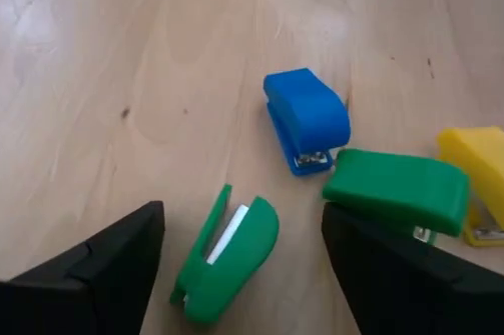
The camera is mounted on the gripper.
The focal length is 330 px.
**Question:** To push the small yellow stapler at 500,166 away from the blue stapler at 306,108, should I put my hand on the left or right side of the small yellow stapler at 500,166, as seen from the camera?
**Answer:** left

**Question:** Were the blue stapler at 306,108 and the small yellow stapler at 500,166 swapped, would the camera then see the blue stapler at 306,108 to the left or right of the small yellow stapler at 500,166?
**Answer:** right

